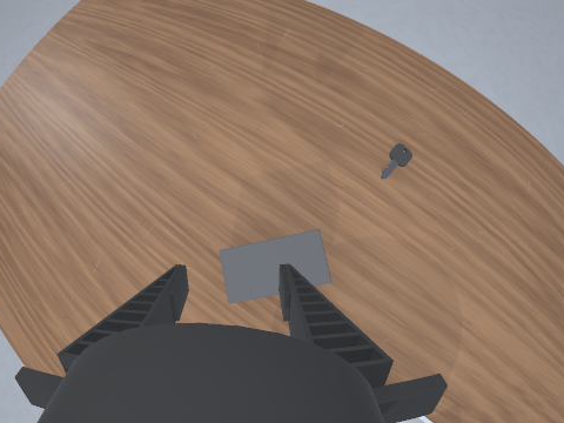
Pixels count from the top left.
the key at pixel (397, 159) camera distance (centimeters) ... 25
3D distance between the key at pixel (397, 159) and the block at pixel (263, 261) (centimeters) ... 15
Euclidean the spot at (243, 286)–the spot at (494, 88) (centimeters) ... 143
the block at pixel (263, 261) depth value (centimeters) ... 20
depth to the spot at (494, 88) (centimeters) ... 106
